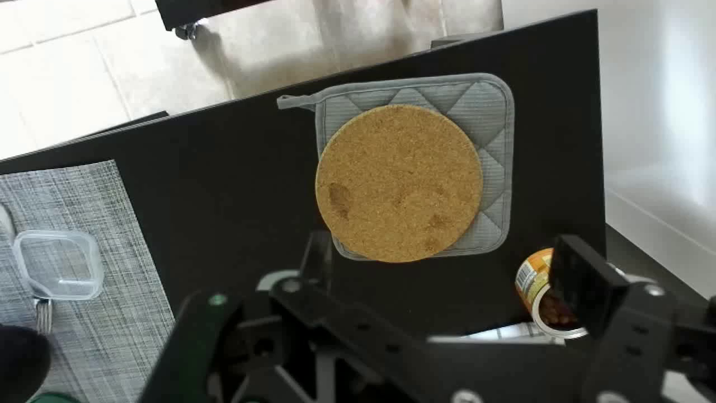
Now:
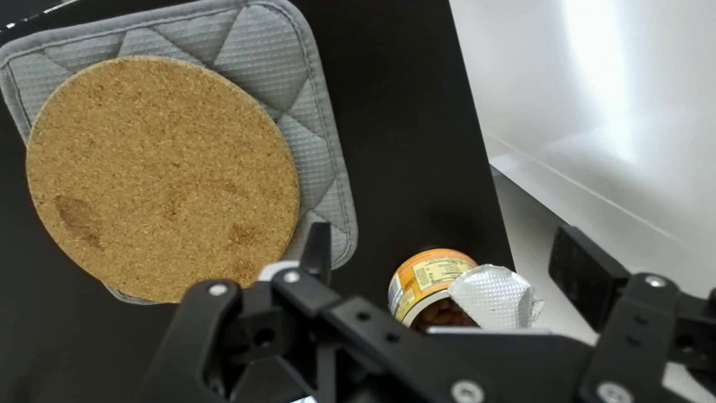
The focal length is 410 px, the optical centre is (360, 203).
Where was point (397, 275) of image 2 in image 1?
[527, 262]
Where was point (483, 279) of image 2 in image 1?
hidden
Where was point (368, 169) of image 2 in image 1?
[525, 188]
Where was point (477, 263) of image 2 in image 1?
hidden
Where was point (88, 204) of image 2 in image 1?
[349, 190]
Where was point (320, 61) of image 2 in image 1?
[514, 119]
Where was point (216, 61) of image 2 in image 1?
[448, 112]
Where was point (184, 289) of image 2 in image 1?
[390, 252]
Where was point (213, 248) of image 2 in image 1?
[417, 228]
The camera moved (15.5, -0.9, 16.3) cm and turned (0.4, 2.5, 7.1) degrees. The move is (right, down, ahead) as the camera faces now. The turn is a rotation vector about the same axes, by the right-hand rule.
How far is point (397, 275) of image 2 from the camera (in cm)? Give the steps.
Same point in image 1: (527, 262)
Lens distortion: small
Corrected for the turn = (527, 262) rotated by (-0.4, -2.5, -7.1) degrees = (513, 244)
Parallax in x = 513 - 397 = 116 px
Pixels from centre = 513 - 360 = 153 px
Depth = (focal length * move right - pixels from centre * move ahead) / parallax = (410 * 15.5 - 153 * 16.3) / 116 = (6355 - 2493.9) / 116 = 3861.1 / 116 = 33.3 cm
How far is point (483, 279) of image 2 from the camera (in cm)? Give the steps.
Same point in image 1: hidden, so can't triangulate
Estimated depth ~ 28.3 cm
